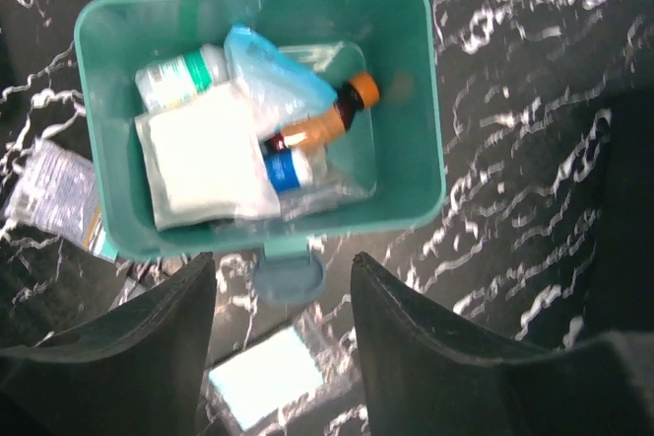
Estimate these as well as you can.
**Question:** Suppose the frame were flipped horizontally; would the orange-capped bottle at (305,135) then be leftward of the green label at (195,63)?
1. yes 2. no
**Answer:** 1

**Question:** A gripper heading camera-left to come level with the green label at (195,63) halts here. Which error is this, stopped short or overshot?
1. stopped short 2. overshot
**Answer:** 1

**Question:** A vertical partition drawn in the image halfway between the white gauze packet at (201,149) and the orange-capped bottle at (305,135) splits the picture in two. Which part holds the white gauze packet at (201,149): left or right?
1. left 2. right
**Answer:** 1

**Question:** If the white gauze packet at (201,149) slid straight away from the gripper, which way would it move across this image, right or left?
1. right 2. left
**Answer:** 2

